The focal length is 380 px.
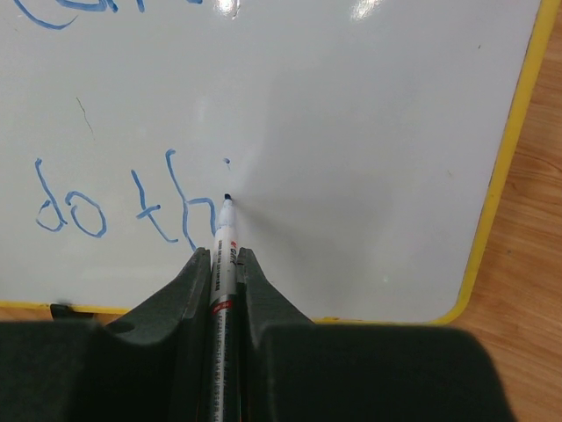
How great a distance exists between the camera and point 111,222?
208 mm

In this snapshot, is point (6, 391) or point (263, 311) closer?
point (6, 391)

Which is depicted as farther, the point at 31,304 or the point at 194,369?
the point at 31,304

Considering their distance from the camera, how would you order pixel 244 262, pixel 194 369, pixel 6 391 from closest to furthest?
pixel 6 391 → pixel 194 369 → pixel 244 262

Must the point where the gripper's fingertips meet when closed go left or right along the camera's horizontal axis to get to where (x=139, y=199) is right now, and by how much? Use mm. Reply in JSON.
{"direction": "left", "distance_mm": 55}

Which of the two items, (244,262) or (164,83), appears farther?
(164,83)

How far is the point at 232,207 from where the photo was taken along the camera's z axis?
0.185 m

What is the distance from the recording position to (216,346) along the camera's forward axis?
3.71 inches

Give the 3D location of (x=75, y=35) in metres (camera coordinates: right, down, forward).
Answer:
(-0.087, -0.075, 0.151)

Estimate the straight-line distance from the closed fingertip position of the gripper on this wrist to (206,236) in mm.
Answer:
63

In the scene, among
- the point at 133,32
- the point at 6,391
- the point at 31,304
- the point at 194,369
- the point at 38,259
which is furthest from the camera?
the point at 31,304

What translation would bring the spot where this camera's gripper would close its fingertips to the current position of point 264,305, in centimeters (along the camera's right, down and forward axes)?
(1.8, 0.3, -5.8)

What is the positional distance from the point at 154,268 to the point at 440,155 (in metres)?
0.167

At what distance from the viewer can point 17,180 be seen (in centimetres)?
19.6

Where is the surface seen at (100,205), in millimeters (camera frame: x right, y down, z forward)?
(-101, -3, 202)

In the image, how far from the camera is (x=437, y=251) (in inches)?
7.80

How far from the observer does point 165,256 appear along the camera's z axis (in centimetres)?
21.9

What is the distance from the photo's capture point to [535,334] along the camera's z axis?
0.246 m

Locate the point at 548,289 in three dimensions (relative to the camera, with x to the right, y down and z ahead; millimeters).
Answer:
(166, 49, 254)

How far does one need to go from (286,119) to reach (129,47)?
0.073 meters

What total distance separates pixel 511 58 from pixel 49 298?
0.959 ft

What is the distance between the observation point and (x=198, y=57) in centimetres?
15.3

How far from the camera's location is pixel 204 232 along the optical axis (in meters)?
0.206

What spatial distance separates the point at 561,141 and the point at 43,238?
0.356 meters

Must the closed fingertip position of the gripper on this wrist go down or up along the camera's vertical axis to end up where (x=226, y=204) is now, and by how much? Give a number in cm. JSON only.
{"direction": "up", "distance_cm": 2.2}

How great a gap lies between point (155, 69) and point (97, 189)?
7.8cm
